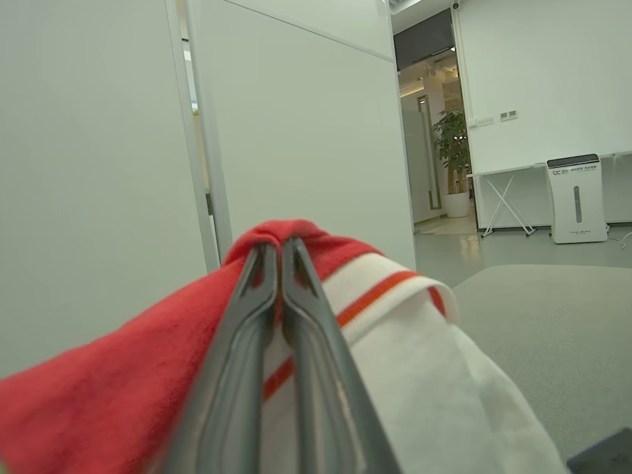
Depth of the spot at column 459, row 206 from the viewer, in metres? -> 4.336
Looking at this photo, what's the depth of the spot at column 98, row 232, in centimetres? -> 57.8
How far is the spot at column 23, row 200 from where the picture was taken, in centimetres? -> 48.9
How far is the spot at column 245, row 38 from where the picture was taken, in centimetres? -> 82.9
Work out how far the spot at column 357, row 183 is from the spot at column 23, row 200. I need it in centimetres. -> 93.6
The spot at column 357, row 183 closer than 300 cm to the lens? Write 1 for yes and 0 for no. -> 1
